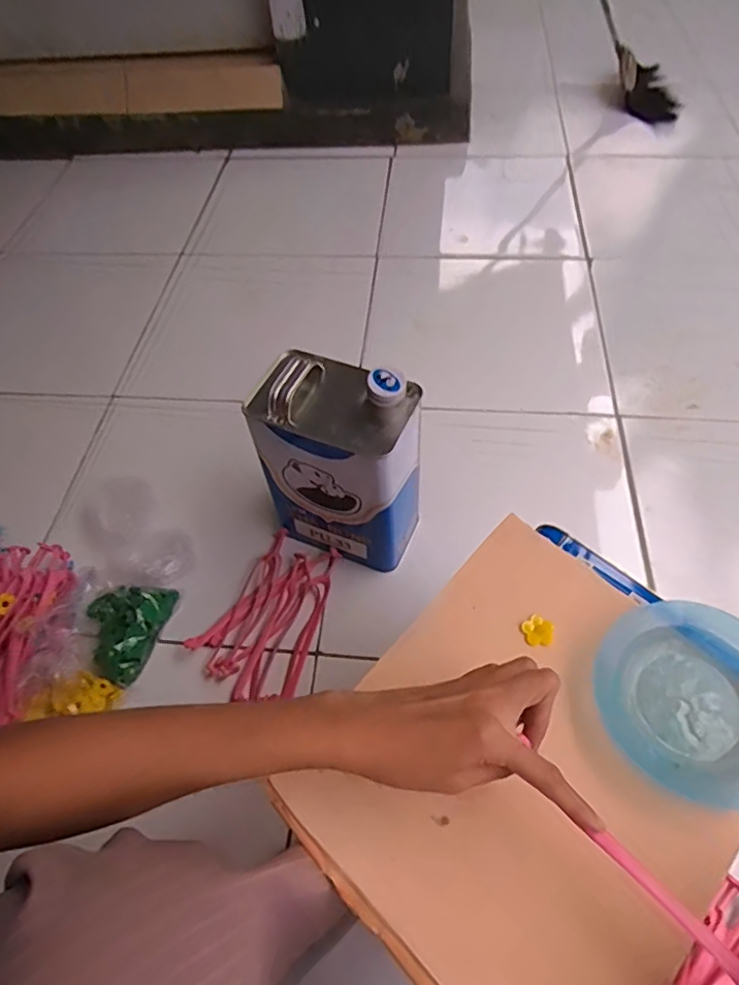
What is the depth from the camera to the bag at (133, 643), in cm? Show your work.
Edge pixels: (125, 586), (125, 689)
Physical size across the view ≈ 12.2 cm
Apparent size = 689 − 586 = 103 px
Focal length ≈ 580 px
Distance = focal length × physical size ÷ apparent size = 580 × 12.2 ÷ 103 = 68.7 cm
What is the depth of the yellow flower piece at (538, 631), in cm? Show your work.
Edge pixels: (519, 628), (554, 628)
Physical size across the view ≈ 2.6 cm
Apparent size = 554 − 519 = 35 px
Distance = focal length × physical size ÷ apparent size = 580 × 2.6 ÷ 35 = 43.1 cm
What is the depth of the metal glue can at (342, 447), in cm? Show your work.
Edge pixels: (342, 363), (344, 558)
Physical size across the view ≈ 22.6 cm
Apparent size = √((344 − 342)² + (558 − 363)²) = 195 px
Distance = focal length × physical size ÷ apparent size = 580 × 22.6 ÷ 195 = 67.2 cm
